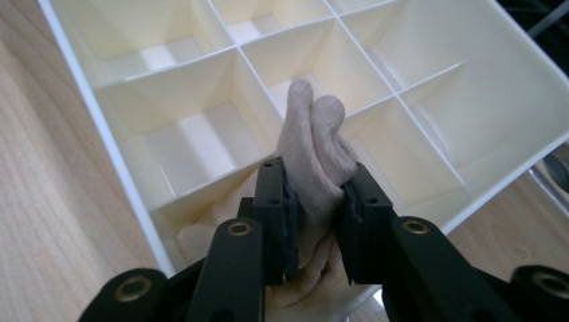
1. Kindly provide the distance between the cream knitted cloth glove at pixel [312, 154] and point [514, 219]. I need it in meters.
approx. 0.192 m
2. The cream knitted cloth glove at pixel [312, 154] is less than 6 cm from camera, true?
no
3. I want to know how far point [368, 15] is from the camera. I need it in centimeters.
approx. 18.3 cm
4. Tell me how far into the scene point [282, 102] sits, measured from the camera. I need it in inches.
approx. 7.6 in
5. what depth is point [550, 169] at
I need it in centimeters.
approx. 23.5 cm
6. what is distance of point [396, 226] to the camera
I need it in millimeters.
approx. 69 mm
